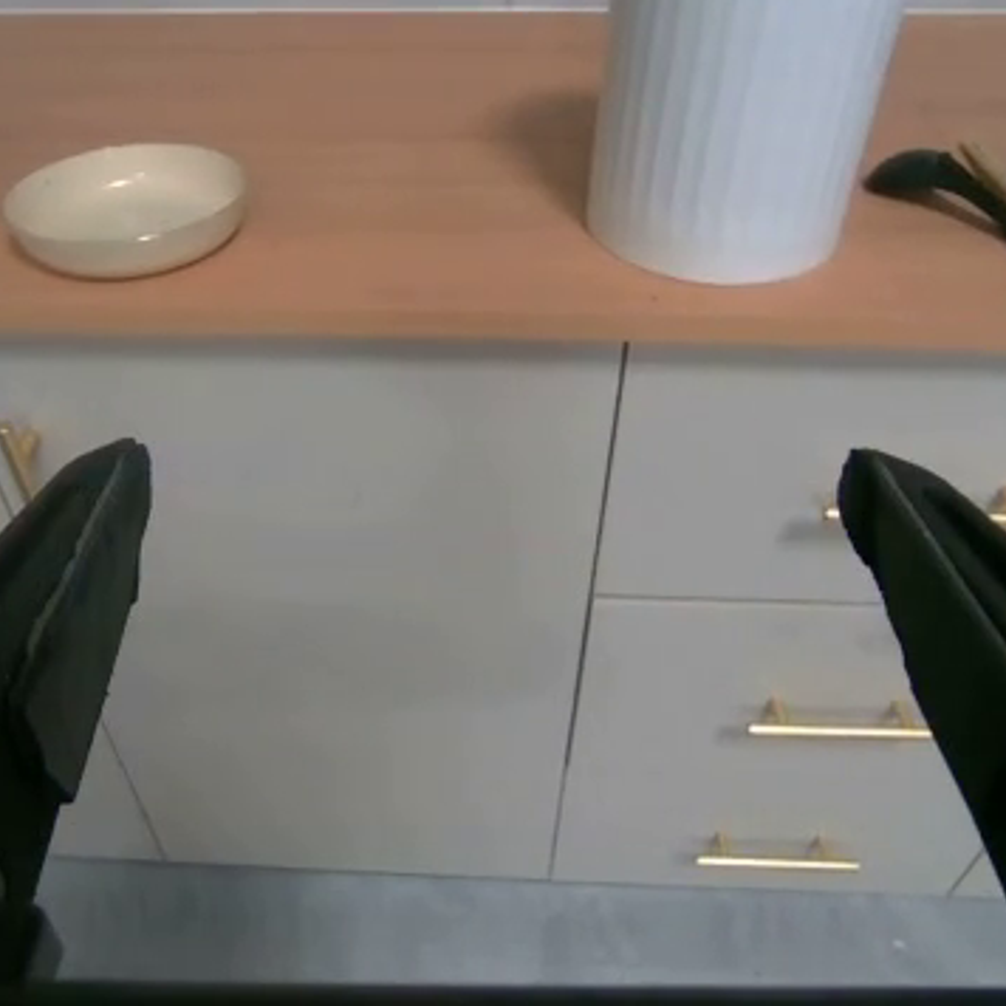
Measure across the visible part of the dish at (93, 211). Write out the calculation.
Physical span ≈ 12.2 cm
Endpoints: (4, 211), (244, 211)
Apparent span = 244 - 4 = 240 px
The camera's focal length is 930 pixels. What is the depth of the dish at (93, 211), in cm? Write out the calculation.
Depth = focal length × physical span / apparent span = 930 × 12.2 / 240 = 47.3 cm
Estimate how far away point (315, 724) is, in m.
0.687
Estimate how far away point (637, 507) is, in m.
0.526
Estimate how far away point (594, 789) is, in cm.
72.7
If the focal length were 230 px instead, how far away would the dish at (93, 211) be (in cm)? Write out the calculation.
Depth = focal length × physical span / apparent span = 230 × 12.2 / 240 = 11.7 cm
